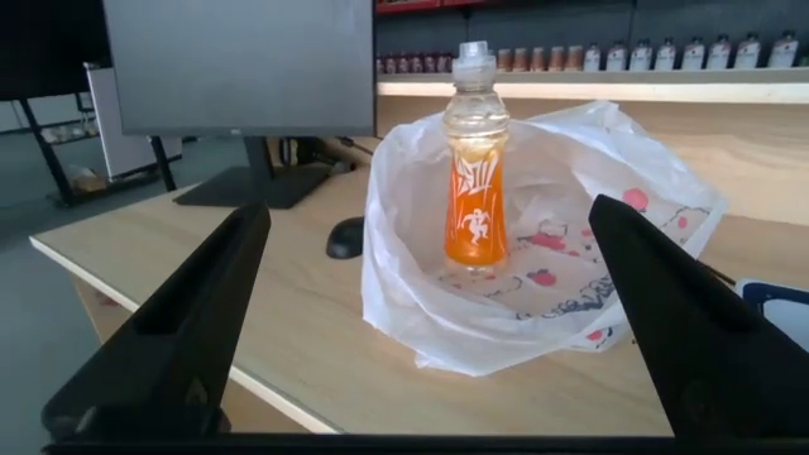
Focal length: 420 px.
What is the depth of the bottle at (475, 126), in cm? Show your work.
Real size ≈ 23.7 cm
Edge pixels: (475, 42), (475, 274)
Size in pixels = 274 − 42 = 232 px
Distance from the camera = focal length × real size / size in pixels = 420 × 23.7 / 232 = 42.9 cm
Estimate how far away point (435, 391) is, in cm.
32.8
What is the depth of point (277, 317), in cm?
42.7
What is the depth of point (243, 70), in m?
0.701
